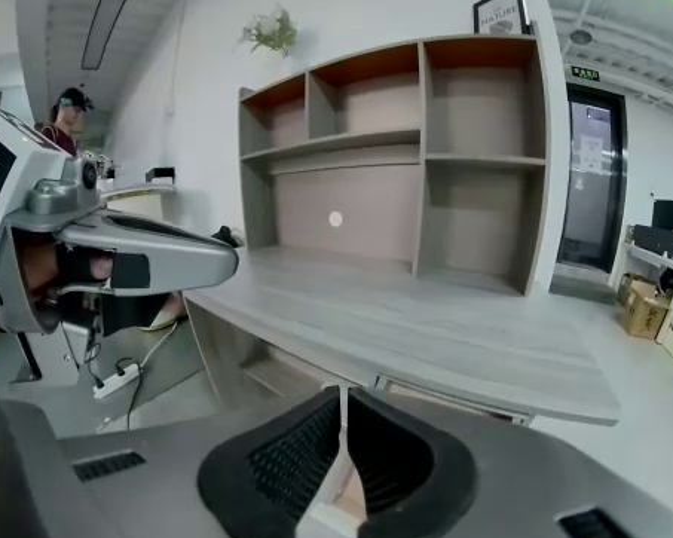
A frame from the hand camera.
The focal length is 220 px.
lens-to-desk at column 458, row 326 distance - 31 centimeters
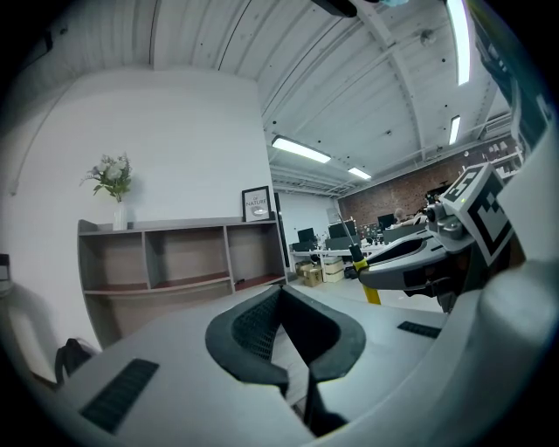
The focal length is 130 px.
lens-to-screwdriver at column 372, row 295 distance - 14 centimeters
